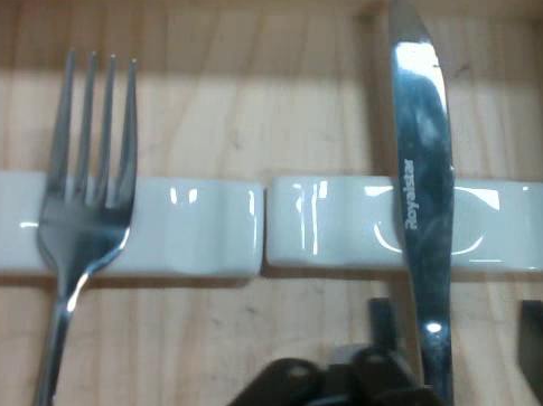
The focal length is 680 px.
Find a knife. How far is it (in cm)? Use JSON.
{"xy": [417, 145], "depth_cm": 24.7}
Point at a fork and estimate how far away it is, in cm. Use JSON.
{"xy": [85, 185], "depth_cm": 22.3}
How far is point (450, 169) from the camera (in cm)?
24.8
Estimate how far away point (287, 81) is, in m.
0.26
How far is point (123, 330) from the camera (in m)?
0.23
